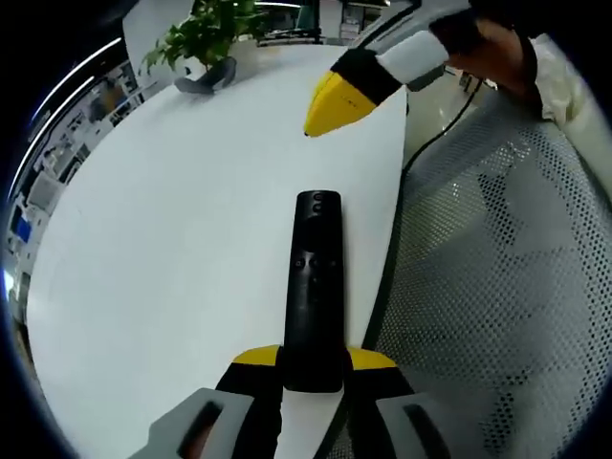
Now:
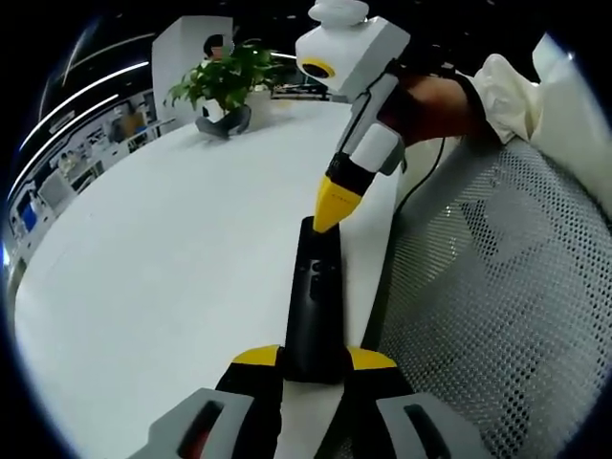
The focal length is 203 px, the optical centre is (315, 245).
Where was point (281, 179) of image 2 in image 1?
[274, 132]
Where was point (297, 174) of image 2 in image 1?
[292, 125]
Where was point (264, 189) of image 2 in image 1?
[256, 146]
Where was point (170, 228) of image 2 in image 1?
[161, 205]
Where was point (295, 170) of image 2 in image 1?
[289, 121]
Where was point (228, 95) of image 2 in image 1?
[208, 50]
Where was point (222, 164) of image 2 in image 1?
[208, 123]
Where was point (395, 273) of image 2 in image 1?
[402, 239]
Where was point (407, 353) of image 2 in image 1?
[412, 328]
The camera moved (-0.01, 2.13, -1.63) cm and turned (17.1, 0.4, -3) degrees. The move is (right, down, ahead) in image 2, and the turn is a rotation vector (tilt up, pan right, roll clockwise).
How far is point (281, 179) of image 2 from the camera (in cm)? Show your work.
Match in image 1: (274, 132)
Lens distortion: too large to triangulate
Estimated depth: about 28.8 cm
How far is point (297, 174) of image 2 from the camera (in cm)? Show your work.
Match in image 1: (292, 125)
Lens distortion: too large to triangulate
Estimated depth: about 29.9 cm
